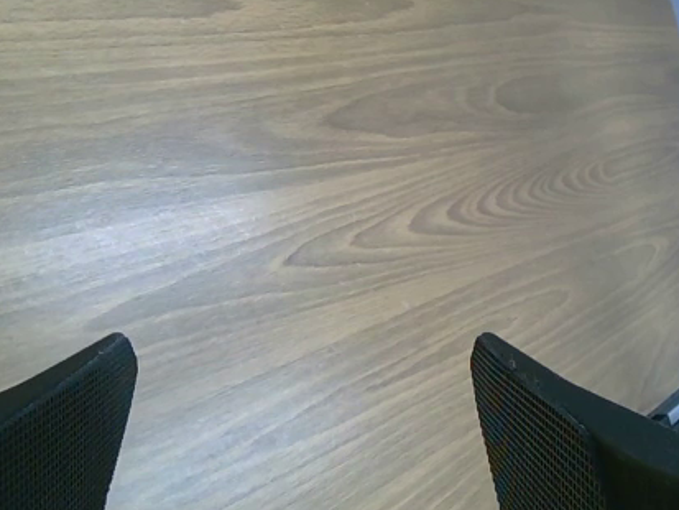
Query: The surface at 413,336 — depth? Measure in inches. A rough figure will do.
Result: approx. 14 inches
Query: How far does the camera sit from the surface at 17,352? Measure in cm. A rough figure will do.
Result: approx. 23 centimetres
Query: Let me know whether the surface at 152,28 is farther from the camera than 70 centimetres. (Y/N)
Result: N
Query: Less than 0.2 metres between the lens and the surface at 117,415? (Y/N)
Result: Y
